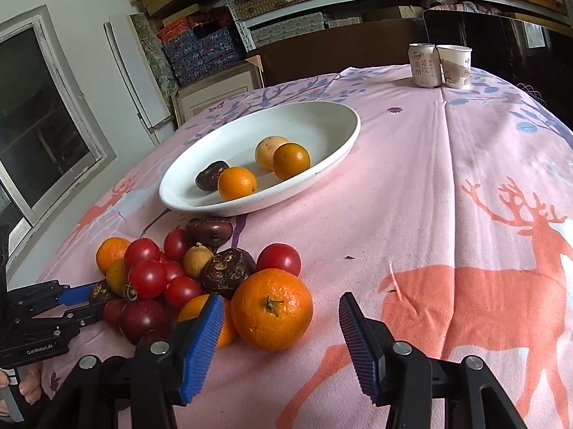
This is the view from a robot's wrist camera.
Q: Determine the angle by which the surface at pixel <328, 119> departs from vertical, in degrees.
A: About 53 degrees
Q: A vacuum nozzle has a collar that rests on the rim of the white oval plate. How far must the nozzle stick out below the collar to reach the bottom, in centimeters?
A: About 3 cm
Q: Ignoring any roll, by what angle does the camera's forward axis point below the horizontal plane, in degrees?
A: About 34 degrees
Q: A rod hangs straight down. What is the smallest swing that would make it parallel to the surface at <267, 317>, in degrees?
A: About 47 degrees
